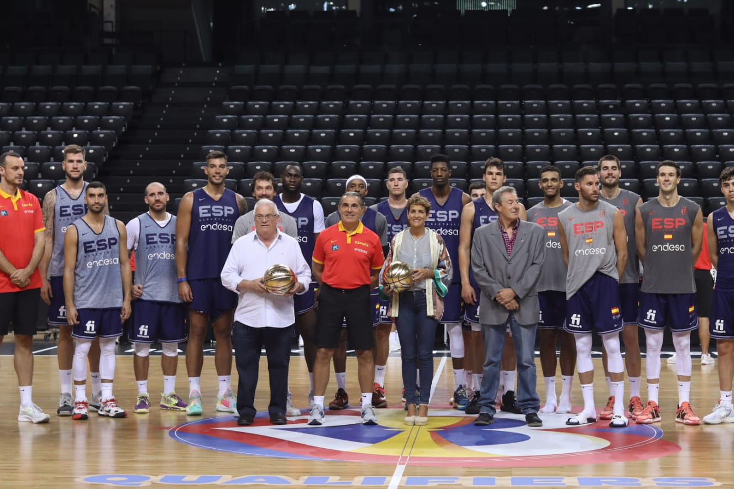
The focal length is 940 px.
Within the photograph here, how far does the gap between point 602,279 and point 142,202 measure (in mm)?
10862

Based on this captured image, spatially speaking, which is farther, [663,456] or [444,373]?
[444,373]

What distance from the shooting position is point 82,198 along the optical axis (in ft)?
25.5

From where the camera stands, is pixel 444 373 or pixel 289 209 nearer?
pixel 289 209

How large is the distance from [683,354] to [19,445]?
4.83 m

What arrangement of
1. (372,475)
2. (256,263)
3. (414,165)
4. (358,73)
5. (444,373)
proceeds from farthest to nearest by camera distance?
(358,73) > (414,165) > (444,373) > (256,263) > (372,475)

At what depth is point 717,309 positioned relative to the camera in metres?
7.14

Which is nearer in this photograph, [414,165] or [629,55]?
[414,165]

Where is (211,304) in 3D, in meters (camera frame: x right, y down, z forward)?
(-1.26, 0.48, 7.61)

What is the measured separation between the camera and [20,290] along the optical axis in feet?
23.5

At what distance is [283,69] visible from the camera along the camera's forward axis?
64.6 feet

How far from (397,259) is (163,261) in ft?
6.68

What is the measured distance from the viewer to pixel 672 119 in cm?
1691

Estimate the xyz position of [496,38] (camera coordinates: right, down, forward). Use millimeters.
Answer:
(2875, -4592, 20866)

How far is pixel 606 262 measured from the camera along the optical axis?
22.7 ft

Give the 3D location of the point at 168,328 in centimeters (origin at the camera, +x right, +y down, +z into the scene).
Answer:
(-163, 69, 774)

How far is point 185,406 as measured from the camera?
787 cm

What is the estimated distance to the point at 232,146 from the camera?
53.5 ft

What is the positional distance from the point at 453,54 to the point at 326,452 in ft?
49.3

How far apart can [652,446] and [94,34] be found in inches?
763

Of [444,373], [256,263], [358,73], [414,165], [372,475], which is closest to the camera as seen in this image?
[372,475]

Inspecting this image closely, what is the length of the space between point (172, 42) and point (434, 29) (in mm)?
6740

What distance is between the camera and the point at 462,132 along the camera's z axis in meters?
16.4
